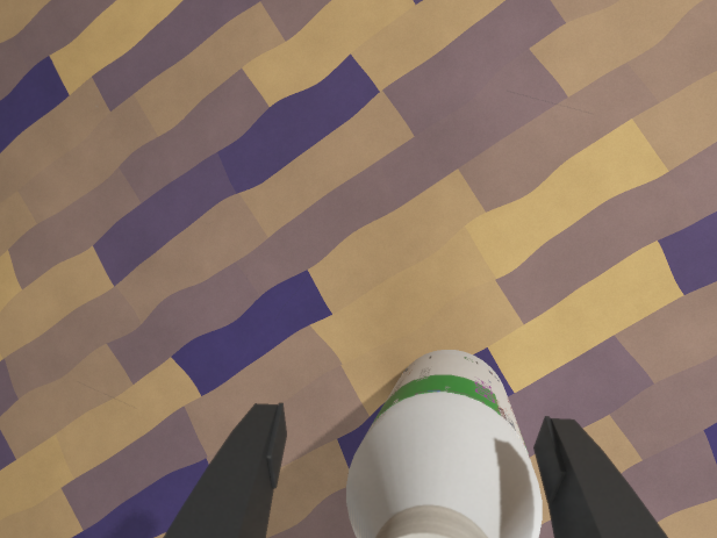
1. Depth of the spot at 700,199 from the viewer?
235 millimetres
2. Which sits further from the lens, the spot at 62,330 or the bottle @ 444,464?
The spot at 62,330
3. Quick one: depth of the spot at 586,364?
245 millimetres
